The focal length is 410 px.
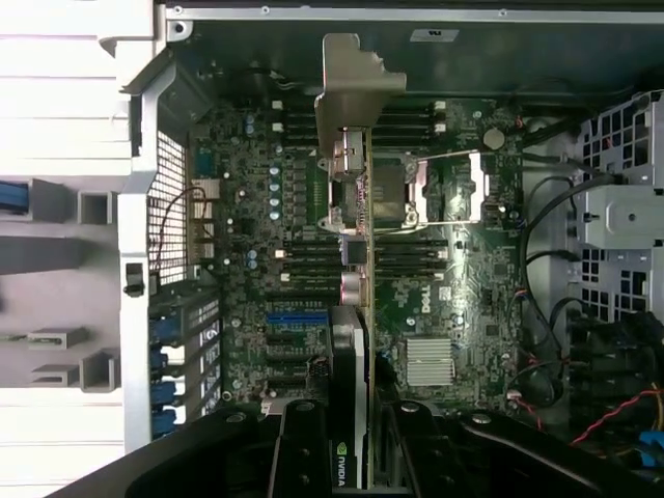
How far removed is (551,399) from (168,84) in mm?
409

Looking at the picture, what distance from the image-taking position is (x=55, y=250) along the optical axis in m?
0.363

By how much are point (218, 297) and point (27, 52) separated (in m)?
0.307

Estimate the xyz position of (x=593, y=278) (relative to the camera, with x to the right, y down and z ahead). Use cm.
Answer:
(24.7, 2.3, 38.0)

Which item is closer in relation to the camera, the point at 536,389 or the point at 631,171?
the point at 631,171

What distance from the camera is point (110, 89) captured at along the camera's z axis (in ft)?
1.303

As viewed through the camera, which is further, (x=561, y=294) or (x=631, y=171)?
(x=561, y=294)

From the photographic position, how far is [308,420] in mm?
99

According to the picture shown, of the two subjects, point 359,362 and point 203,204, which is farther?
point 203,204

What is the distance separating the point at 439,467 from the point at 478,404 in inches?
13.83

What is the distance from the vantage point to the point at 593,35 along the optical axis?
260mm

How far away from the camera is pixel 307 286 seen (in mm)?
385

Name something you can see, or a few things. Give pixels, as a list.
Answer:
- gpu (356, 259)

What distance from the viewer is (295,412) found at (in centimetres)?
10.4

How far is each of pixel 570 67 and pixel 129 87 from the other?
0.321 m

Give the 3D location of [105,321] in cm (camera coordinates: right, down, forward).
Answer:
(-22.2, 6.6, 39.8)

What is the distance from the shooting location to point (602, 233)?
1.010ft

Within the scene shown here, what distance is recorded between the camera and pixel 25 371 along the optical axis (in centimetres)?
39.7
